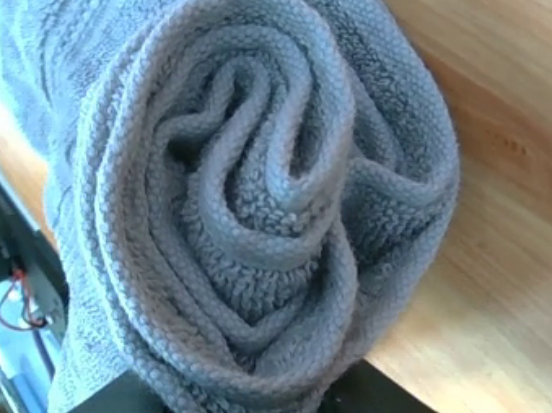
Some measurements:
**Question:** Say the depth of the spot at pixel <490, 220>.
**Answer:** The spot at pixel <490, 220> sits about 4.9 inches away.

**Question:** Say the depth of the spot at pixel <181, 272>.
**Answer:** The spot at pixel <181, 272> sits about 3.9 inches away.

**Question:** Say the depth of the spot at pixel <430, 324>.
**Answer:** The spot at pixel <430, 324> sits about 5.9 inches away.

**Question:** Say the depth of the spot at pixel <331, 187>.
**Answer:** The spot at pixel <331, 187> sits about 4.0 inches away.

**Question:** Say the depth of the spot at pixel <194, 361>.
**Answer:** The spot at pixel <194, 361> sits about 3.5 inches away.

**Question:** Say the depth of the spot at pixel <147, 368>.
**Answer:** The spot at pixel <147, 368> sits about 3.6 inches away.

